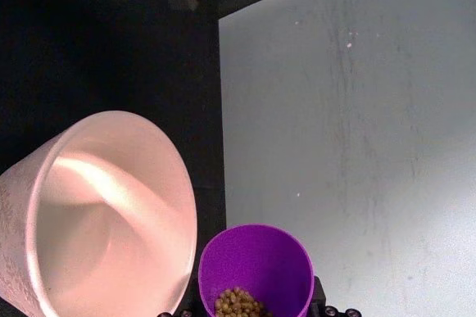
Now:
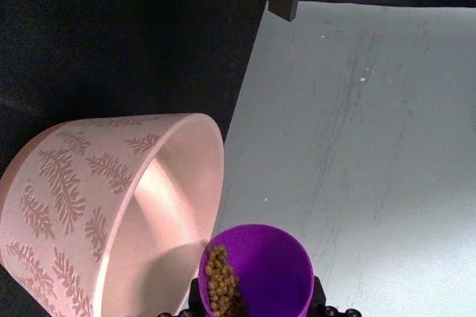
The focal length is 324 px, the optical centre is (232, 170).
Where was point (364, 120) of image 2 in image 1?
[366, 81]
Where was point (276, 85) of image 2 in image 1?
[269, 84]
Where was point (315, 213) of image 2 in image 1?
[351, 190]
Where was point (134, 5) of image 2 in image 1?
[60, 51]
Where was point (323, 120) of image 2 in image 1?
[325, 98]
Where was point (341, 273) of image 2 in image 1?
[400, 242]
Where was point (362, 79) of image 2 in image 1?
[349, 45]
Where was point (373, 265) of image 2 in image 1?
[431, 222]
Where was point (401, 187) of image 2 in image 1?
[430, 133]
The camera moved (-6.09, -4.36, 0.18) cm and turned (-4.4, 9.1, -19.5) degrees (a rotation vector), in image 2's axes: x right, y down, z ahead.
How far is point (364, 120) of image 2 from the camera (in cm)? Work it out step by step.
In image 1: (366, 81)
Lens distortion: small
Corrected for the turn = (366, 81) rotated by (4.4, -9.1, 19.5) degrees = (336, 100)
Shift in x = 336 − 364 = -28 px
Pixels from centre = 336 − 232 = 104 px
Depth = (focal length × move right − pixels from centre × move ahead) ÷ shift = (324 × (-6.09) − 104 × 0.18) ÷ (-28) = (-1973.16 − 18.72) ÷ (-28) = -1991.88 ÷ (-28) = 71.1 cm
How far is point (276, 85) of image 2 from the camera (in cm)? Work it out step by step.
In image 1: (269, 84)
Lens distortion: small
Corrected for the turn = (269, 84) rotated by (4.4, -9.1, 19.5) degrees = (250, 67)
Shift in x = 250 − 276 = -26 px
Pixels from centre = 250 − 232 = 18 px
Depth = (focal length × move right − pixels from centre × move ahead) ÷ shift = (324 × (-6.09) − 18 × 0.18) ÷ (-26) = (-1973.16 − 3.24) ÷ (-26) = -1976.4 ÷ (-26) = 76.0 cm
